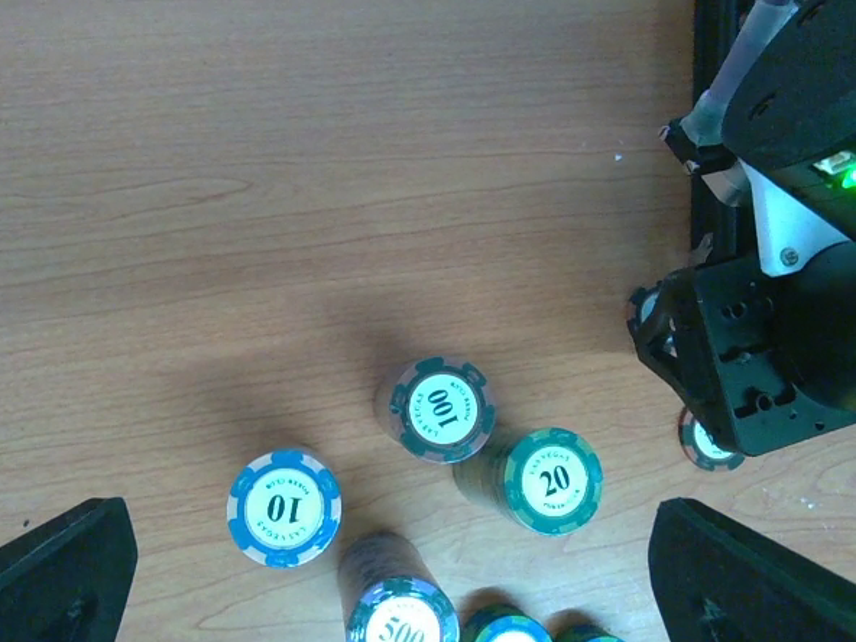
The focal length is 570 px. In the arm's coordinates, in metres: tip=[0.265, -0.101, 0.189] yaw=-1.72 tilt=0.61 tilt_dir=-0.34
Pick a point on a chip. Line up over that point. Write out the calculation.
Chip: pixel (285, 496)
Spot straight below the gripper: (341, 462)
Error right in the image ≈ -0.023 m
Error up in the image ≈ -0.008 m
Image right, in the arm's axes = (cos(yaw), sin(yaw)) = (cos(-1.72), sin(-1.72)) = (-0.149, -0.989)
Image up, in the arm's axes = (-sin(yaw), cos(yaw)) = (0.989, -0.149)
Move = error right * image right + error up * image up = -0.023 * (-0.149, -0.989) + (-0.008) * (0.989, -0.149) = (-0.004, 0.024) m
Goal = tip + move = (0.265, -0.101) + (-0.004, 0.024) = (0.261, -0.077) m
Distance to move = sqrt((-0.004)^2 + 0.024^2) = 0.024 m
Lined up to begin with (within 0.02 m)? 0.024 >= 0.02, so no
